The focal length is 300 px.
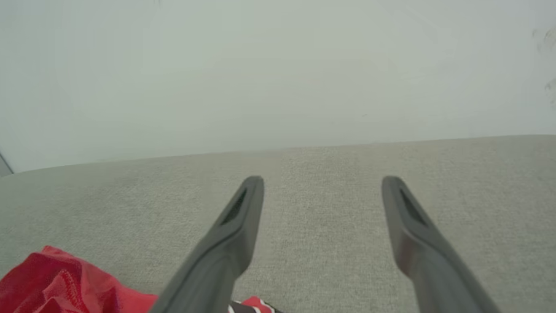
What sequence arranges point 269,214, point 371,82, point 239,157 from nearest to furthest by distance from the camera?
point 269,214 < point 239,157 < point 371,82

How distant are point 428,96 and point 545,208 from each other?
1.209ft

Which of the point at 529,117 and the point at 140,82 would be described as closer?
the point at 529,117

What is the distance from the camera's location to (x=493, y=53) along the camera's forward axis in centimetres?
50.7

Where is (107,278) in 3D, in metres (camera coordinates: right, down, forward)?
(-0.119, 0.086, 0.222)

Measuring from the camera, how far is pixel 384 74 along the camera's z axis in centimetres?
57.5

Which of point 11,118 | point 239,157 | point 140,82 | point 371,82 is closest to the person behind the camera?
point 239,157

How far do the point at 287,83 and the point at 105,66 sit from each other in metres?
0.42

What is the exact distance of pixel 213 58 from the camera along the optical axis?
653 mm

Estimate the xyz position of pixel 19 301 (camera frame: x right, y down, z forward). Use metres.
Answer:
(-0.175, 0.098, 0.214)

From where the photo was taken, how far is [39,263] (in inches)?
8.61

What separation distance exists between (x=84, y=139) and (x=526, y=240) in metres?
0.95

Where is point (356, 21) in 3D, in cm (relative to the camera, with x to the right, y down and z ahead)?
(14.6, -25.1, 55.1)

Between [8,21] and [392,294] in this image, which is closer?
[392,294]

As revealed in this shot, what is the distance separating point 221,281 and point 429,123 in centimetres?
62.2

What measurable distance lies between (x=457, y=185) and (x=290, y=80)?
413mm

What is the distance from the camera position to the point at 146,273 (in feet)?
0.91

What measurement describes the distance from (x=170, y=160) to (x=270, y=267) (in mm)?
338

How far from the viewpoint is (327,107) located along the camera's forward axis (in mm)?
633

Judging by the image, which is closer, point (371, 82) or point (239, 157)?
point (239, 157)

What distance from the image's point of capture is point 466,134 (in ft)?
1.91

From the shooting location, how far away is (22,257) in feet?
1.11

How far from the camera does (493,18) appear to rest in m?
0.49
